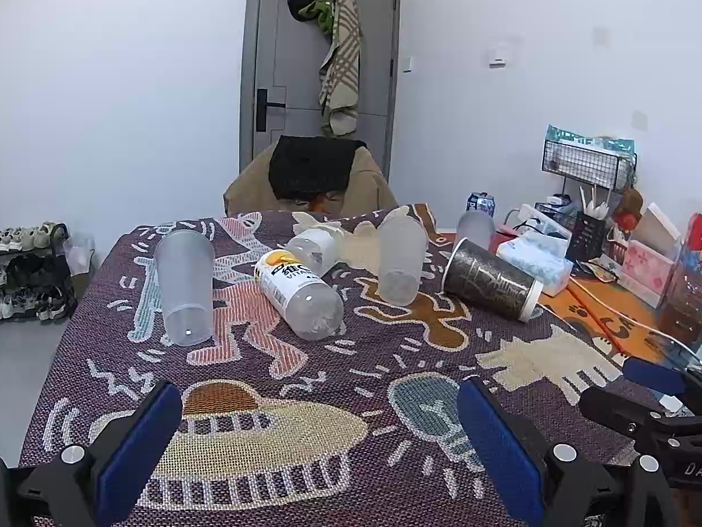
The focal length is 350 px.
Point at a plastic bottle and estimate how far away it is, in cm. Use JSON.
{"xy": [310, 306], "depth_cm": 36.9}
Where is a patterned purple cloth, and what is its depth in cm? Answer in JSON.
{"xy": [319, 491], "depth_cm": 21.9}
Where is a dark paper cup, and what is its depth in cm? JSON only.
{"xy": [479, 278], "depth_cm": 44.0}
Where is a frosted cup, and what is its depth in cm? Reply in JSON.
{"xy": [184, 255], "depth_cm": 41.3}
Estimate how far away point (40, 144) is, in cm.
132.5
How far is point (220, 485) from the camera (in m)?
0.22
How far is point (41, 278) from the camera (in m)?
1.49
